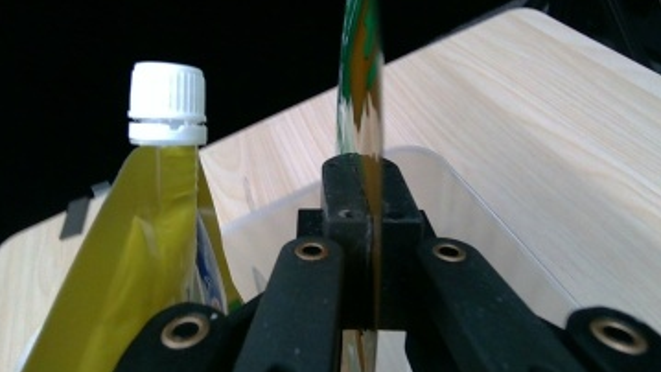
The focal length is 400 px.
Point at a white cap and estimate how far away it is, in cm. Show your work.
Position in the image: (166, 113)
Edge pixels: (167, 63), (167, 144)
Apparent size = 144 - 63 = 81 px
Real size ≈ 2.2 cm
Depth = focal length × real size / apparent size = 400 × 2.2 / 81 = 10.9 cm
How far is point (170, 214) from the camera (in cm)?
8.0
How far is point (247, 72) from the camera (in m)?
0.92
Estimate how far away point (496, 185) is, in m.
0.30
